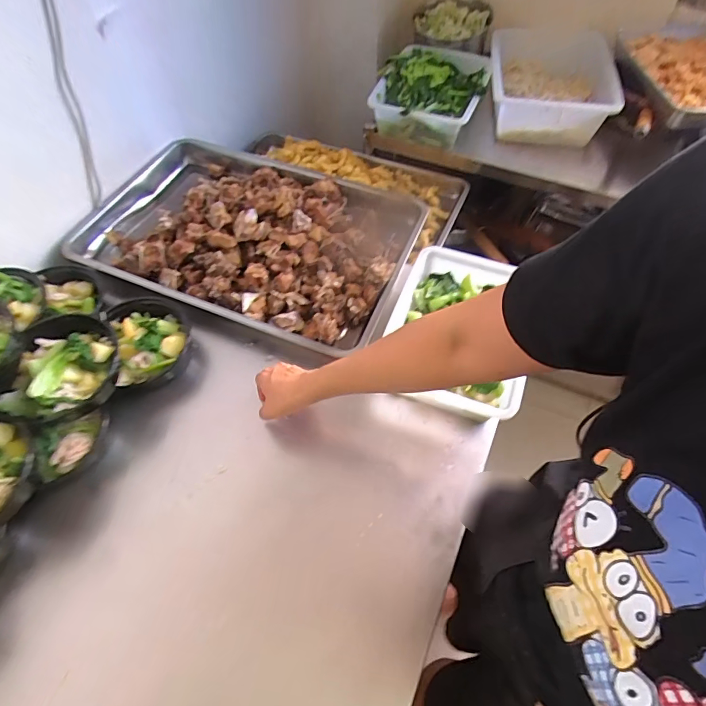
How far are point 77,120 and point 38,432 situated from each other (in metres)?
0.55

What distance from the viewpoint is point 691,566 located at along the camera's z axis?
0.19 metres

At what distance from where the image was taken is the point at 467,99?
102.0cm

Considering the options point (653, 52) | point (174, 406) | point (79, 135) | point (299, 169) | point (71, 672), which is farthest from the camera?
point (653, 52)

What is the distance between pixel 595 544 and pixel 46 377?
0.64m

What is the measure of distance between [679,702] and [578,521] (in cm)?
8.4

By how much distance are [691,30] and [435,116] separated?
27.07 inches

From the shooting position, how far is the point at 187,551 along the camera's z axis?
546 millimetres

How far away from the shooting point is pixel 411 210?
85.0 centimetres

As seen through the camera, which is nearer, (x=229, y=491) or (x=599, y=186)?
(x=229, y=491)

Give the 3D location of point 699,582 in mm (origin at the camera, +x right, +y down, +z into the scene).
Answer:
(150, 99, 183)

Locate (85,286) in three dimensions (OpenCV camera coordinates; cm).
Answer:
(-47.2, -11.7, 74.5)

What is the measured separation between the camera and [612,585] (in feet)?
0.70

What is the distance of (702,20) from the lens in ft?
3.40

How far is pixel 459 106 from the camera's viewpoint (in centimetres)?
100.6

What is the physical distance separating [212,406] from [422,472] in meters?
0.34

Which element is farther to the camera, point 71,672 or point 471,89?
point 471,89

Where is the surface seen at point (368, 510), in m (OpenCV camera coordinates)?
(0.021, 0.215, 0.577)

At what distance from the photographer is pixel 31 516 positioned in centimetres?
61.4

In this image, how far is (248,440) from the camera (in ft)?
2.06

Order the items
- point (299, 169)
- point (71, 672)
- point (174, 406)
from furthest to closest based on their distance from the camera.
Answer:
1. point (299, 169)
2. point (174, 406)
3. point (71, 672)

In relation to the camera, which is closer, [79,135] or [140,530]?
[140,530]

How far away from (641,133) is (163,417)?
108.5 cm
